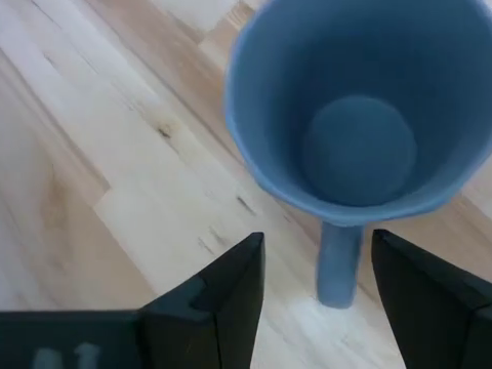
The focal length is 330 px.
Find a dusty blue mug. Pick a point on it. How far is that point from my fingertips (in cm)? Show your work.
Where the fingertips would meet: pixel (317, 246), depth ≈ 11.0 cm
Dusty blue mug: pixel (368, 82), depth ≈ 16.2 cm
Ahead = object depth - fingertip depth = 16.2 - 11.0 = 5.2 cm
Right of the fingertips ≈ 3.0 cm
Down from the fingertips ≈ -7.1 cm
Straight-line distance = √(ahead² + right² + down²) = √(5.2² + 3.0² + (-7.1)²) = 9.3 cm
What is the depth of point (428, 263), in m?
0.079
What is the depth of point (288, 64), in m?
0.135
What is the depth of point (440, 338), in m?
0.067
